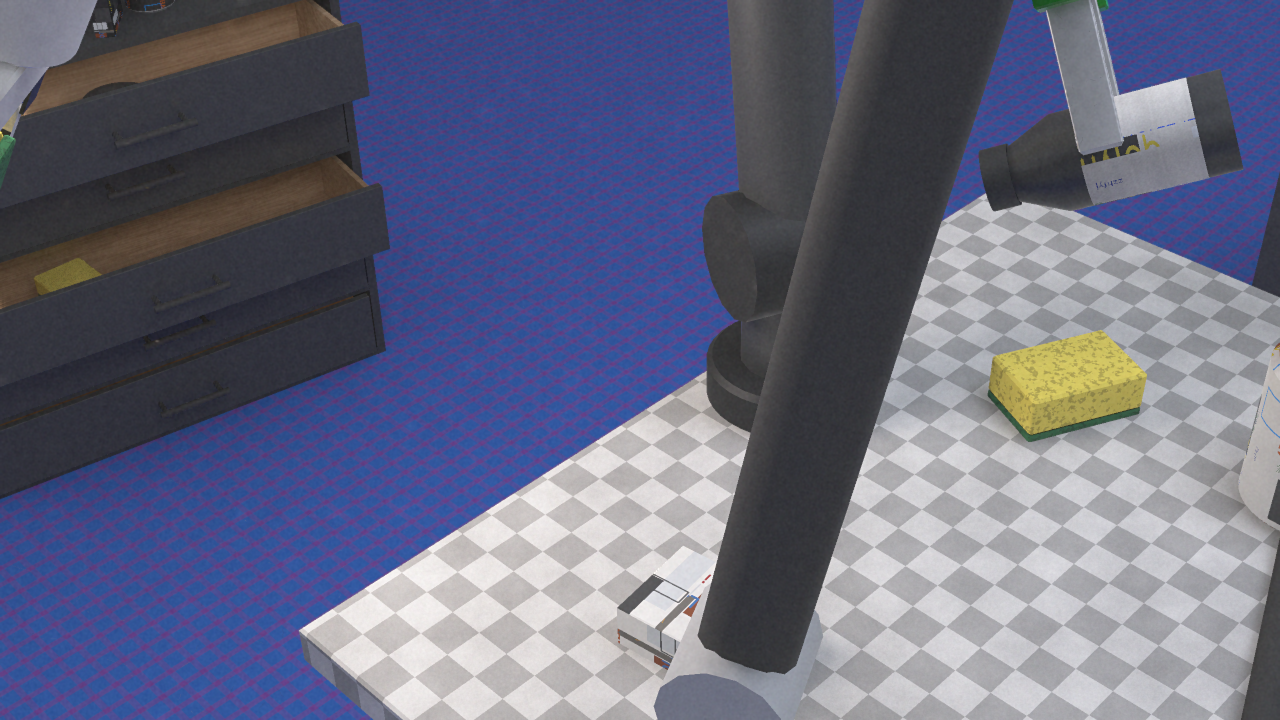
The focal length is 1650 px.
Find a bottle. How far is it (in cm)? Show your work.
Position in the image: (1146, 160)
Opposite edges: (983, 181), (1232, 119)
Apparent size = sqrt((1232 - 983)**2 + (181 - 119)**2) = 257 px
Actual size ~ 11.2 cm
Distance = focal length * actual size / apparent size = 1650 * 11.2 / 257 = 71.9 cm
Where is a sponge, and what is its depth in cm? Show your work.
Position in the image: (1066, 385)
Opposite edges: (994, 403), (1139, 367)
Apparent size = sqrt((1139 - 994)**2 + (403 - 367)**2) = 149 px
Actual size ~ 10.3 cm
Distance = focal length * actual size / apparent size = 1650 * 10.3 / 149 = 114.1 cm
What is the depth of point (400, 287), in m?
2.836
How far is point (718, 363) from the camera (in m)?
1.175
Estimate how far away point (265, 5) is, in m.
2.263
